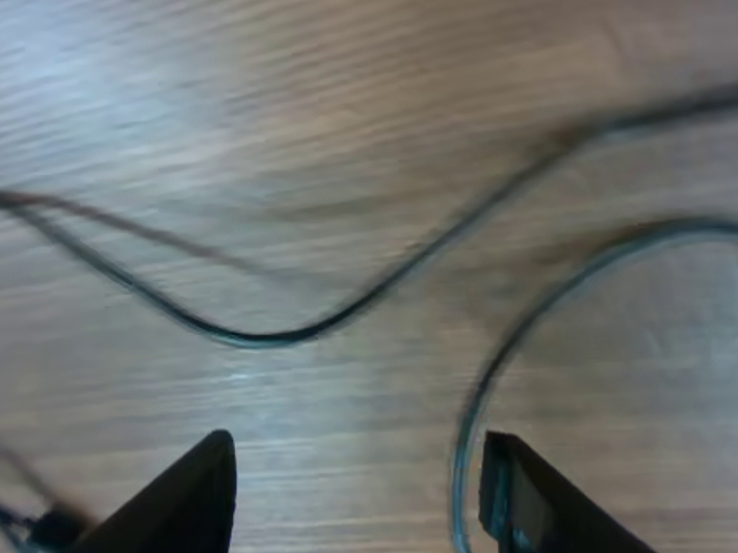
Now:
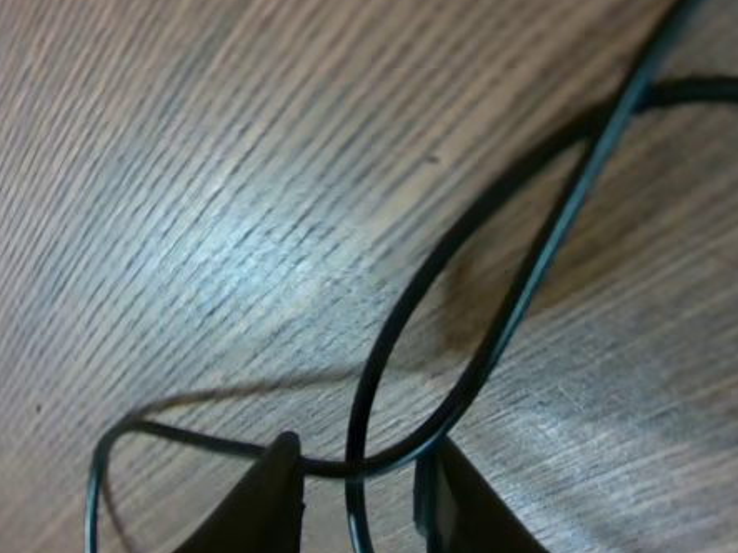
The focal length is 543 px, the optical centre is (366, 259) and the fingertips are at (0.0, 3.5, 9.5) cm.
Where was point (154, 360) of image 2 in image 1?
[39, 138]
